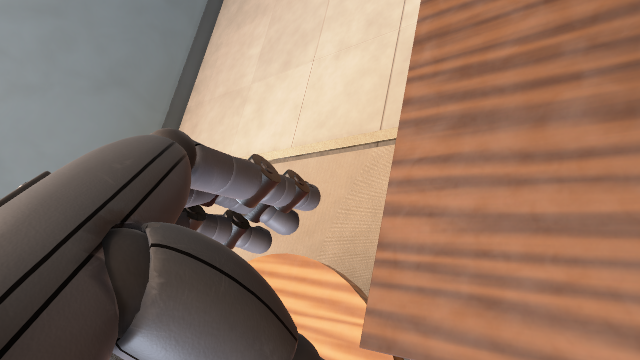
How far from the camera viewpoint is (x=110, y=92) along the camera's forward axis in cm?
300.4

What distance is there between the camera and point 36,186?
3.21 inches

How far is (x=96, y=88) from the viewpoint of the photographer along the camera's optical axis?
9.655 feet

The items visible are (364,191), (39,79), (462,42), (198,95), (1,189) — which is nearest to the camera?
(462,42)

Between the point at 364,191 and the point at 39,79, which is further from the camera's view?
the point at 39,79

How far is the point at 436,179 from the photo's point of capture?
0.588m

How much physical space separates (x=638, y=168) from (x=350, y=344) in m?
0.738

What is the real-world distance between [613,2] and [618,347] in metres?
0.370

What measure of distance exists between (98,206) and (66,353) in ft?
0.085

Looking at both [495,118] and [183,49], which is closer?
[495,118]

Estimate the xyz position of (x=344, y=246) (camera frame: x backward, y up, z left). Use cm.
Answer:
(-174.3, -25.3, -9.3)

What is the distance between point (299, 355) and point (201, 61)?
364.6cm

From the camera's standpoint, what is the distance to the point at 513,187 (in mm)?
512

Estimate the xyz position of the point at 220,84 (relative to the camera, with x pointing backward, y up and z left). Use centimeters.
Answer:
(-312.5, 65.0, 67.8)

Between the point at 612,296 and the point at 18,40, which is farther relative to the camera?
the point at 18,40

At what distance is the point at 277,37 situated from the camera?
281.6 cm

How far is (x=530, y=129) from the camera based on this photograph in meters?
0.525

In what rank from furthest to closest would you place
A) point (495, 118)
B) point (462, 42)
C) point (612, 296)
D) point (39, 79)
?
point (39, 79)
point (462, 42)
point (495, 118)
point (612, 296)

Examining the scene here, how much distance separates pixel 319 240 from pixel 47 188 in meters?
1.787

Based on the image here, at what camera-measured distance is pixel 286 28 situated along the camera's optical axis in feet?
9.123

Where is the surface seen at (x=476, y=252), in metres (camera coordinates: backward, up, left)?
(-0.513, -0.081, -0.175)

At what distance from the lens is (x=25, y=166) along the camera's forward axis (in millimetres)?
2630

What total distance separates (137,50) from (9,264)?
3444 mm
